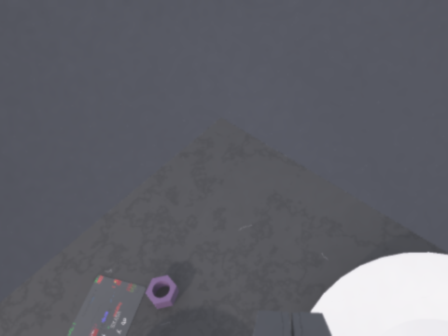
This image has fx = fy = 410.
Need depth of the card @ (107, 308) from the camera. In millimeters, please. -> 405 mm.
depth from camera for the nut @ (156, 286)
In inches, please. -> 16.0 in.
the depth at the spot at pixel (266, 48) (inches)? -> 76.8 in.
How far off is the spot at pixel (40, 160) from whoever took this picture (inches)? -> 64.6 in.
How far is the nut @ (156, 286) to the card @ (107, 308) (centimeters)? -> 5.1 cm.
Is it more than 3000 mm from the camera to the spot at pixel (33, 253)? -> No.
